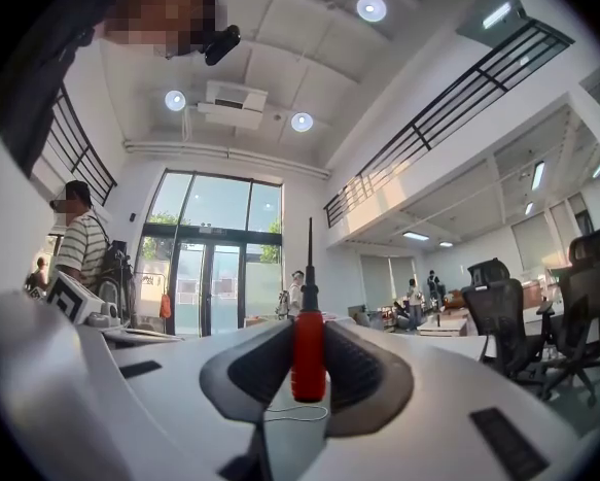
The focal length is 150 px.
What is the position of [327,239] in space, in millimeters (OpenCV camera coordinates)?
(766, -29, 4213)

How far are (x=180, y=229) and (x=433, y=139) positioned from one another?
5.419 metres

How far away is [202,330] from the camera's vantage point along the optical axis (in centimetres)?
281.3

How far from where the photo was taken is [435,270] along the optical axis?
4.999 m

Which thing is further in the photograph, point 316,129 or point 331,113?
point 316,129

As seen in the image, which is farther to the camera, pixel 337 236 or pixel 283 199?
pixel 283 199

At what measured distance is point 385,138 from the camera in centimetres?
273.4

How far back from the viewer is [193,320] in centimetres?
281.8

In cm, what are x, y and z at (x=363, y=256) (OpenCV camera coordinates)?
(209.9, 54.3, 482.0)

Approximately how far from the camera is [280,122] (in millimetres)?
4164

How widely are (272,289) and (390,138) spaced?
172.13 inches

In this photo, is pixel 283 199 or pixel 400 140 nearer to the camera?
pixel 400 140

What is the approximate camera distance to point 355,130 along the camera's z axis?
11.246ft

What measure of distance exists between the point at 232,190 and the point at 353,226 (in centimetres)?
341.0

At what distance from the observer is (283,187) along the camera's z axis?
176.64 inches

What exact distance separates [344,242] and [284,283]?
2.133m

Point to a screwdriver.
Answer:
(307,356)

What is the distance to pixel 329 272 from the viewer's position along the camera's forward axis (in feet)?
13.442
